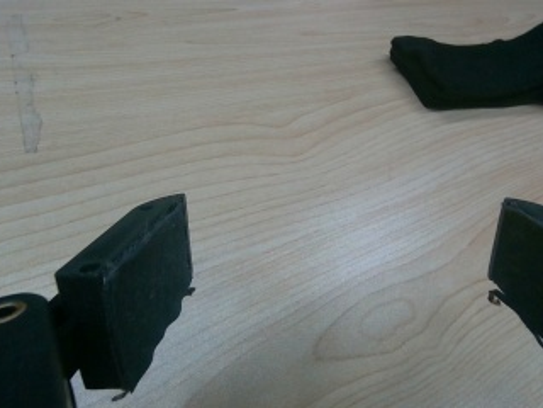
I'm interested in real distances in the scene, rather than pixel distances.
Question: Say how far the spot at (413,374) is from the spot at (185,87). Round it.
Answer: 20 cm.

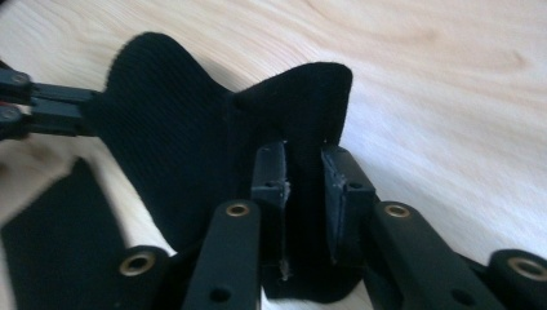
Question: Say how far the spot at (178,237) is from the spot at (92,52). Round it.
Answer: 22 cm.

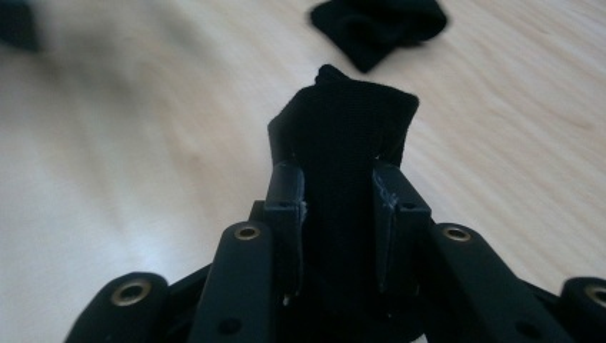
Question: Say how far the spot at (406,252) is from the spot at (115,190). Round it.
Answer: 16 cm.

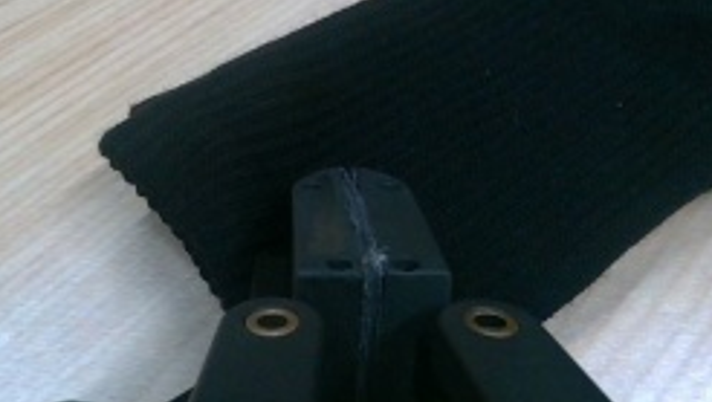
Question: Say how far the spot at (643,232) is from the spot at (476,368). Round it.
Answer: 6 cm.

